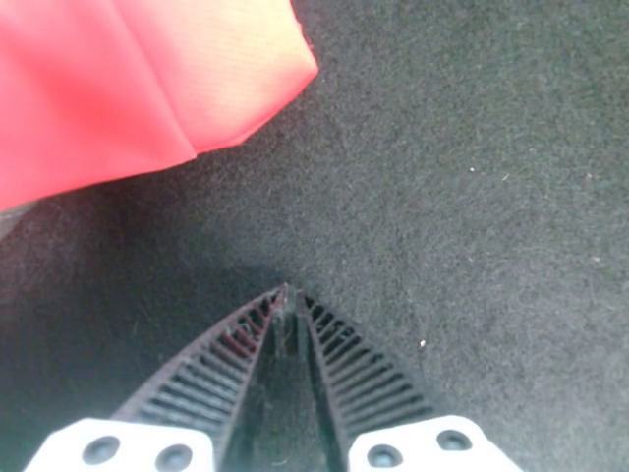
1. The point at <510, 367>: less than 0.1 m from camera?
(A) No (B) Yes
A
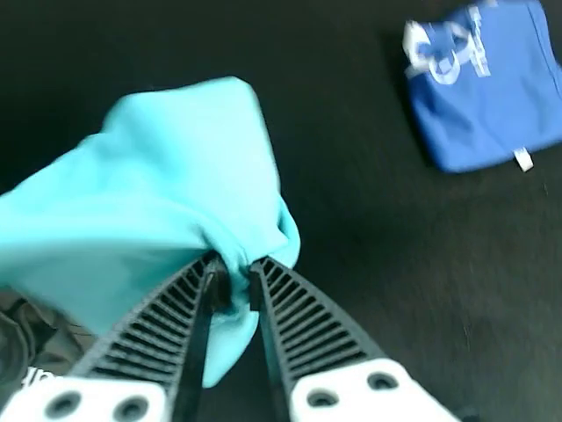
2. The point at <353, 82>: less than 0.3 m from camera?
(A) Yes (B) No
B
